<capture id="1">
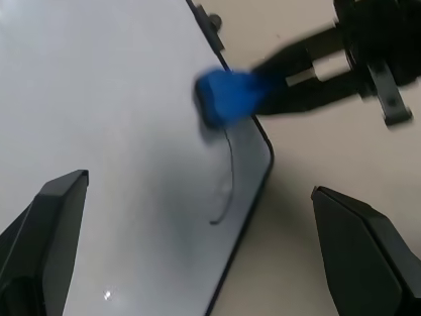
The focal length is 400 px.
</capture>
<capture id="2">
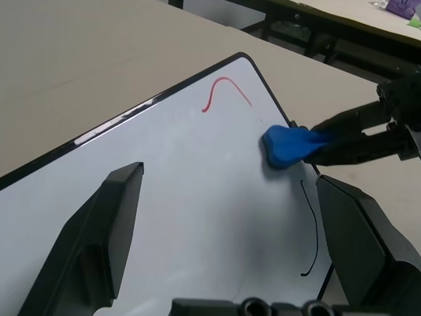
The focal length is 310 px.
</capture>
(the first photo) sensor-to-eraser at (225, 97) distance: 27.2 centimeters
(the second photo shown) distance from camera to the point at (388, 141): 23.9 centimeters
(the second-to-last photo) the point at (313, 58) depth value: 26.8 centimeters
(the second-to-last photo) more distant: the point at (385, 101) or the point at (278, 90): the point at (278, 90)
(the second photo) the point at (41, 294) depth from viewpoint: 6.4 centimeters
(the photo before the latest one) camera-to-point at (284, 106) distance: 27.2 centimeters
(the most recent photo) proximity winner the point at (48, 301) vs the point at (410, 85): the point at (48, 301)
